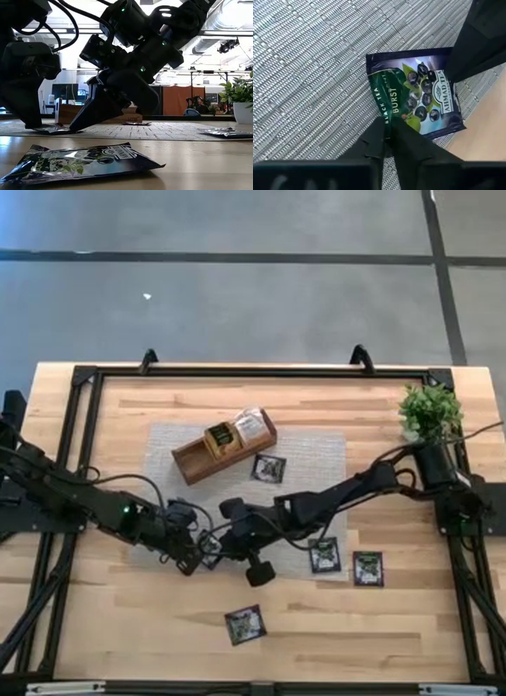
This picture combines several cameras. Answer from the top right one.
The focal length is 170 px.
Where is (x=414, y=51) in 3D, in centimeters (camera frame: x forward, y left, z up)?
(12.2, -2.5, 3.0)

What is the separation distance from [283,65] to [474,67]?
0.125 m

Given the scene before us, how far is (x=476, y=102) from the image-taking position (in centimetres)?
15.0

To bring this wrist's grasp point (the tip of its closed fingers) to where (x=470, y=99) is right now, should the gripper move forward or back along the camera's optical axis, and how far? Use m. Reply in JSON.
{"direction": "forward", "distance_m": 0.038}

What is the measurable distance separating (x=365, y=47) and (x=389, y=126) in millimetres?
52

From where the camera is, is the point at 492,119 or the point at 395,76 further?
the point at 492,119

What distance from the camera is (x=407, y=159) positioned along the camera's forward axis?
0.238ft

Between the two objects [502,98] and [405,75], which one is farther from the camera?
[502,98]

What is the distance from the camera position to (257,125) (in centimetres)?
8.8

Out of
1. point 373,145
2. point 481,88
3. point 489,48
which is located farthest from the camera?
point 481,88

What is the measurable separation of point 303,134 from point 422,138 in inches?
2.59

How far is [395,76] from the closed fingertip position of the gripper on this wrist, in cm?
3.3

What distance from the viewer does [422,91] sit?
0.120m

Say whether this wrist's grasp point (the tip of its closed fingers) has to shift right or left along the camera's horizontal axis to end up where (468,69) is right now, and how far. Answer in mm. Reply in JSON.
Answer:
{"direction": "right", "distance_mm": 57}

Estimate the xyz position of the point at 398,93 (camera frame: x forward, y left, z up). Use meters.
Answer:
(0.113, -0.013, 0.001)

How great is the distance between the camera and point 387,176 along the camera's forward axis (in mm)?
116

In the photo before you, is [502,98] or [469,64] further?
[502,98]

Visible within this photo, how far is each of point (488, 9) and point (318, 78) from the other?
11.0cm

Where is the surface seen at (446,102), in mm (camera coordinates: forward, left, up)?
(128, -49, -5)

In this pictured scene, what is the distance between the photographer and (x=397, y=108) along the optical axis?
11.2 cm

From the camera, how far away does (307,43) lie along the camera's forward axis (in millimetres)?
98

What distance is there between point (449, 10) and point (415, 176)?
13.2 centimetres

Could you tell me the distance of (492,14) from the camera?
0.105m

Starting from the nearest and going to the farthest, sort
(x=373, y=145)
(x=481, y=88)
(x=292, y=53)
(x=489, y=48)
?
1. (x=373, y=145)
2. (x=292, y=53)
3. (x=489, y=48)
4. (x=481, y=88)

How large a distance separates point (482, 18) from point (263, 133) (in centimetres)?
14.5

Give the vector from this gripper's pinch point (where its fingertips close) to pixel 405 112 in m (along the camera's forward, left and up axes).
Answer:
(0.004, -0.010, 0.009)

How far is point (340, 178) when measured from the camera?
0.035 m
